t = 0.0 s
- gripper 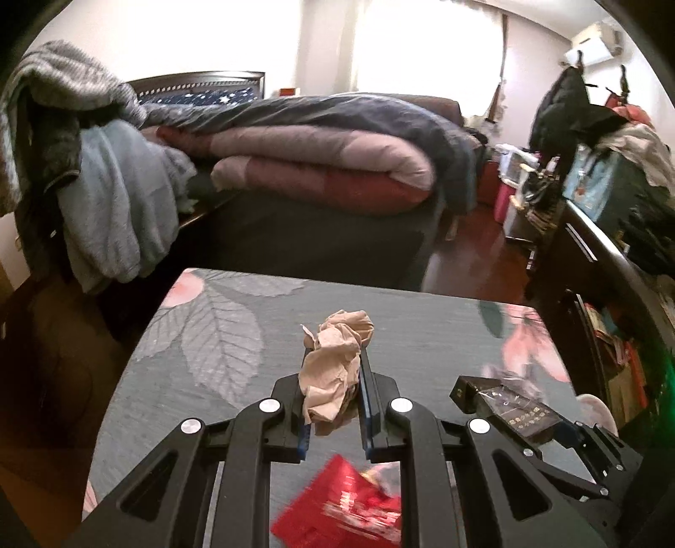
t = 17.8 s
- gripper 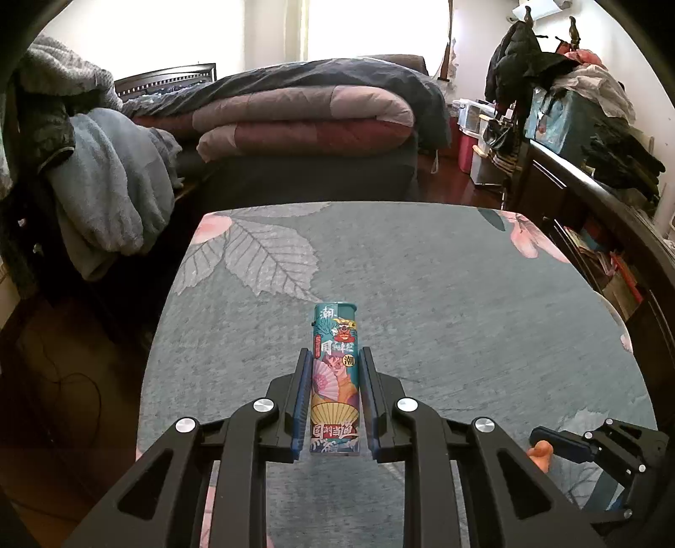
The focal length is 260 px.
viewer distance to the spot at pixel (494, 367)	17.5 centimeters
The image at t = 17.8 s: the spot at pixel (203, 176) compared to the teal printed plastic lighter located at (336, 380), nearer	The teal printed plastic lighter located at (336, 380)
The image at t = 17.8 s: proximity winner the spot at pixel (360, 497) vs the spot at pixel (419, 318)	The spot at pixel (360, 497)
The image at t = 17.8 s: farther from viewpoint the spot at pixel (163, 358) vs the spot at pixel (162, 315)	The spot at pixel (162, 315)
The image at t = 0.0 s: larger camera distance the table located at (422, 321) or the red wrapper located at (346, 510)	The table
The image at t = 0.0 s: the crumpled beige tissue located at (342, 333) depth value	10.7 centimeters
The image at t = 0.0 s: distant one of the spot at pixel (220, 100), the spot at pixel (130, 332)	The spot at pixel (220, 100)
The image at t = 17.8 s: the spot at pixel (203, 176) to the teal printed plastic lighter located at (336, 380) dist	70.8 centimeters
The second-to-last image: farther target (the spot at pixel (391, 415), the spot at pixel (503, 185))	The spot at pixel (503, 185)
